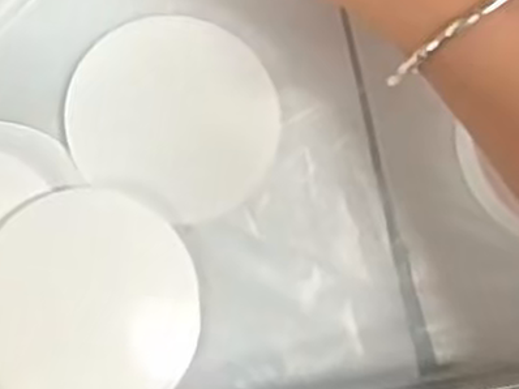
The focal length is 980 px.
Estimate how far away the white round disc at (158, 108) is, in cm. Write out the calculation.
Endpoints: (62, 120), (281, 120)
Physical span ≈ 7.7 cm
Span in pixels = 281 - 62 = 219 px
Depth = focal length × physical span / span in pixels = 980 × 7.7 / 219 = 34.5 cm
